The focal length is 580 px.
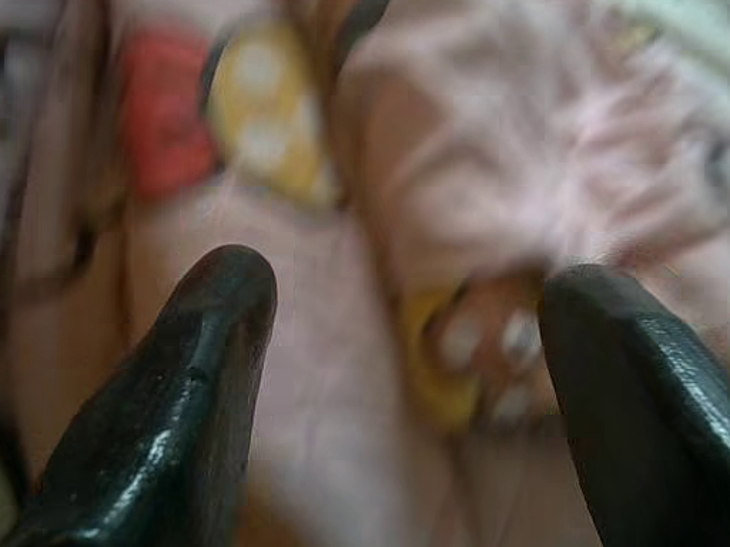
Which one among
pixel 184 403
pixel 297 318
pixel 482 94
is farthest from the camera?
pixel 482 94

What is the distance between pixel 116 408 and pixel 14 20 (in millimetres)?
163

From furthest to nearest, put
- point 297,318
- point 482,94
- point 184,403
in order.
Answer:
1. point 482,94
2. point 297,318
3. point 184,403

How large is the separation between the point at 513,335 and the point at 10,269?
0.133 m

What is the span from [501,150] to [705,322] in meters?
0.067

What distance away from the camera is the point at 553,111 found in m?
0.180

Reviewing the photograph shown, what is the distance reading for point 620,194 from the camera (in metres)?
0.169

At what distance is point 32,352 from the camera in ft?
0.492

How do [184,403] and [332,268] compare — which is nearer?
[184,403]

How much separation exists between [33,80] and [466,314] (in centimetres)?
13.8

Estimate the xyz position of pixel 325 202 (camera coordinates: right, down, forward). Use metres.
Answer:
(-0.010, -0.018, 0.143)

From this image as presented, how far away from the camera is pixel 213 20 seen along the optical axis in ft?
0.485

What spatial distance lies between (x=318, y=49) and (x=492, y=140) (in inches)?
2.11

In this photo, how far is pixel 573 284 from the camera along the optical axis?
0.299 ft

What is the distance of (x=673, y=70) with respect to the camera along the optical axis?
0.229 metres

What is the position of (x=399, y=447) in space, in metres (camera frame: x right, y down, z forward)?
(0.008, 0.041, 0.134)

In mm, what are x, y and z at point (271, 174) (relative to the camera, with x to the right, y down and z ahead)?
(-23, -24, 140)

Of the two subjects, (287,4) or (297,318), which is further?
(287,4)

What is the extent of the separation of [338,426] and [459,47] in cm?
10.5

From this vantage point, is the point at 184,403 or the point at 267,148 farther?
the point at 267,148

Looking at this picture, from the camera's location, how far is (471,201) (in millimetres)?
141

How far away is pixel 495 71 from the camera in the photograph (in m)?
0.161

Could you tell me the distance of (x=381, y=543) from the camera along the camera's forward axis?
129 millimetres
